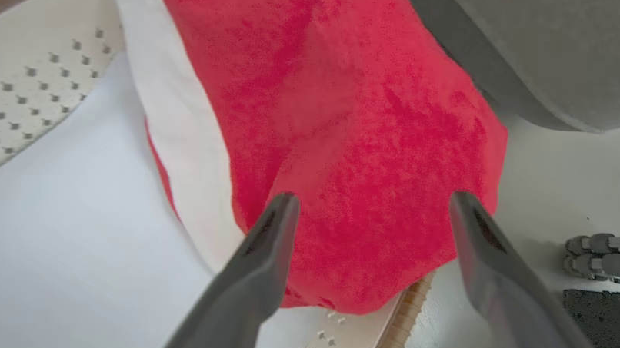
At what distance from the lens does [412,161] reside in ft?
0.609

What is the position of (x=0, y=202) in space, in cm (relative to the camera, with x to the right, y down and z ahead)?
(-17.4, 1.6, 23.2)

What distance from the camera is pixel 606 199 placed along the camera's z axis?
0.478 meters

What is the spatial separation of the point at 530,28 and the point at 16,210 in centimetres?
36.3

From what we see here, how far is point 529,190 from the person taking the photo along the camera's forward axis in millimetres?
436

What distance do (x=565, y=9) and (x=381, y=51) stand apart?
16.3cm

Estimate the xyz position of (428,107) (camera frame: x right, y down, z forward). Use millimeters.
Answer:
(60, -34, 184)

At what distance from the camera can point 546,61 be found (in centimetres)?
27.5

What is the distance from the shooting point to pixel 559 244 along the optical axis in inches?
17.16

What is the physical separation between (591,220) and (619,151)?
0.446ft

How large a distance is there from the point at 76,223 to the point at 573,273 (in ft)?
1.663

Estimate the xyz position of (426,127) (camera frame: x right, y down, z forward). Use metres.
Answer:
(0.059, -0.024, 0.185)

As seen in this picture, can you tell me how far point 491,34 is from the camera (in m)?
0.294

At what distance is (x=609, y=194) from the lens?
0.480m

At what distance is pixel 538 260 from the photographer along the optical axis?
41.9cm

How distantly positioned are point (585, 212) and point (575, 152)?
84mm

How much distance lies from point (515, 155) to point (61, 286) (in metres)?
0.457

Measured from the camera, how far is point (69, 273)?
9.39 inches
